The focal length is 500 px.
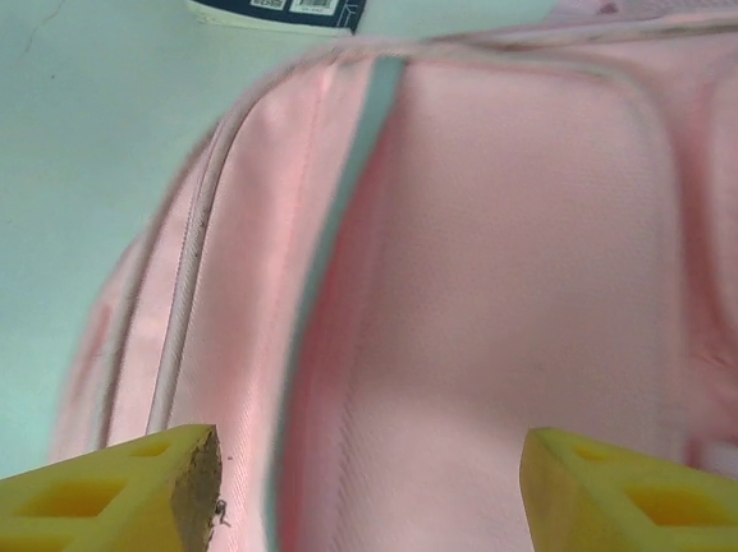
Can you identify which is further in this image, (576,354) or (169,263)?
(169,263)

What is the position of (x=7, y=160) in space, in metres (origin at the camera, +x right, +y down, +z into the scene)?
(-0.286, -0.092, 0.389)

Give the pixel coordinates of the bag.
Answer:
(302,271)

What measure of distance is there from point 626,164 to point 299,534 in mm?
155

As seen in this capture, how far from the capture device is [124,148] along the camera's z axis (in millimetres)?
363

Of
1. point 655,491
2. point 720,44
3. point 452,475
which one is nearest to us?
point 655,491

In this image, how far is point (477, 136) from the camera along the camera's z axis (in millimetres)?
171

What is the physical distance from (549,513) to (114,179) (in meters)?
0.366

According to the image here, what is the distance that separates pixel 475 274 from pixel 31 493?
0.126 metres

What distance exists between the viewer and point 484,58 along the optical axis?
0.178 m

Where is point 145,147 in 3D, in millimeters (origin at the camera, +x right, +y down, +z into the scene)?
(-162, -93, 359)

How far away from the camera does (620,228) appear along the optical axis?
0.515 ft

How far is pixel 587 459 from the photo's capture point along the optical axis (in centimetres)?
7.9

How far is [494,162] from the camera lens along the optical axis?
16.8 centimetres

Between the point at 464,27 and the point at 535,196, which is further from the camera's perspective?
the point at 464,27

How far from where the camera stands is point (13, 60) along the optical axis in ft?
1.356

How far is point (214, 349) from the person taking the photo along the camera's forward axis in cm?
17.2

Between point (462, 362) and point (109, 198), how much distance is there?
1.005 feet
